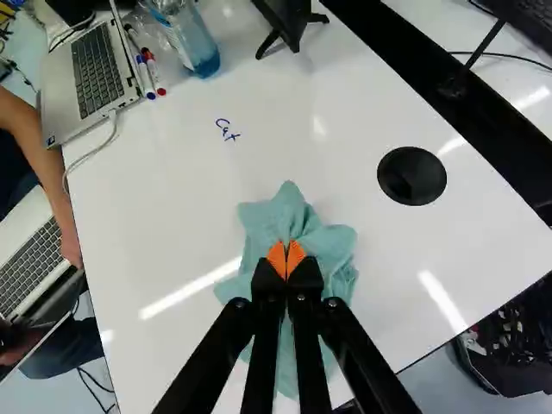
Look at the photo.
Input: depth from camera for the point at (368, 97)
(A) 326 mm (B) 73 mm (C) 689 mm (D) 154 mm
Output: A
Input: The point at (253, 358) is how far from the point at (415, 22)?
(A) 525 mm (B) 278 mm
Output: A
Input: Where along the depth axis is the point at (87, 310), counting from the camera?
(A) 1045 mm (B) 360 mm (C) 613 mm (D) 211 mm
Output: A
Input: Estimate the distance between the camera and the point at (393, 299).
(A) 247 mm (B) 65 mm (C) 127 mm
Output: A
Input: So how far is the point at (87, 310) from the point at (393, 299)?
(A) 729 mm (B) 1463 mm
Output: B
